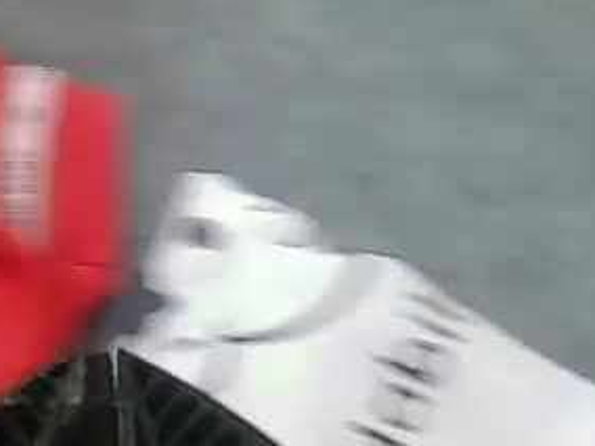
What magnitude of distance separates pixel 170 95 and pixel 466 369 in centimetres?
12.5

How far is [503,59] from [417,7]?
3.9 cm

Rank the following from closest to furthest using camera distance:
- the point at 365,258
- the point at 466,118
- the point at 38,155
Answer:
1. the point at 38,155
2. the point at 365,258
3. the point at 466,118

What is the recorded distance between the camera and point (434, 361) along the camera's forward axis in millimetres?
297

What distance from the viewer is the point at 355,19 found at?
335 mm

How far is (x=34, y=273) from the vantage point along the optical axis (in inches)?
9.43

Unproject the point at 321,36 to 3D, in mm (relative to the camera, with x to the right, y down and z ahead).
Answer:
(8, -63, 328)

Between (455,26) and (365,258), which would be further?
(455,26)

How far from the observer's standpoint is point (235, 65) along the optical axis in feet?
1.02

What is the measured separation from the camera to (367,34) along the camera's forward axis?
337mm

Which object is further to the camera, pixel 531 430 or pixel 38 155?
pixel 531 430

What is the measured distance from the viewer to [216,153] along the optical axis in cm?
30.0

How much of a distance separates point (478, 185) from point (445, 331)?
6.8cm

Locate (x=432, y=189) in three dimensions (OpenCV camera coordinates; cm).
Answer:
(4.6, -1.1, 33.6)

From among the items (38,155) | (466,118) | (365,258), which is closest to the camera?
(38,155)

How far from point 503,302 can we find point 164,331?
13.3cm

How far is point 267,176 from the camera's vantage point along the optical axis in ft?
1.01

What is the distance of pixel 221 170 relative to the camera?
300 mm

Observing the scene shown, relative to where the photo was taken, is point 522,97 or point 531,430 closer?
point 531,430

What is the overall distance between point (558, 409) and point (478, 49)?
131 millimetres

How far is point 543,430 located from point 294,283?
9.6 centimetres

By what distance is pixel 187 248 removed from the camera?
271 millimetres

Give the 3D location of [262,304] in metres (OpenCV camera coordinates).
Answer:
(-0.010, 0.024, 0.275)
